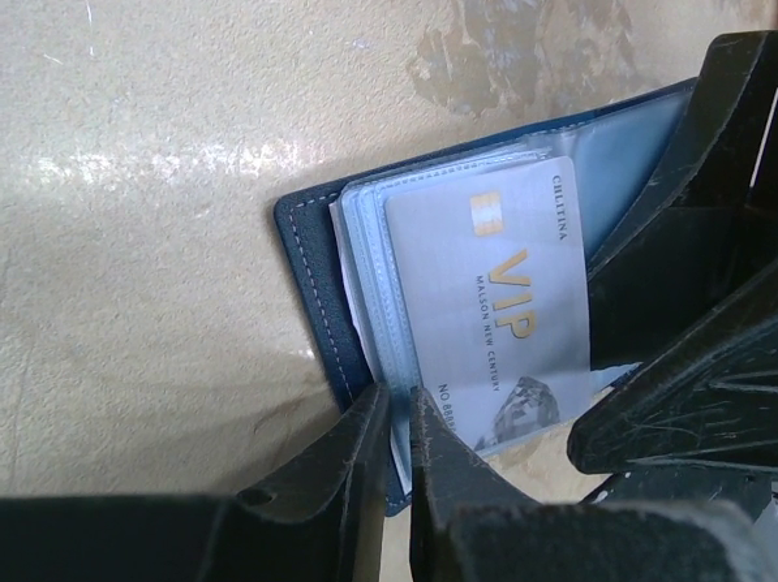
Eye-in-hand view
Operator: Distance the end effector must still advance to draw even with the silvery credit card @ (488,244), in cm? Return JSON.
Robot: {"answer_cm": 2.7}
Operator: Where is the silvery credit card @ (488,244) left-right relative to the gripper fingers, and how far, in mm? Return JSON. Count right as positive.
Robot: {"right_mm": 26}
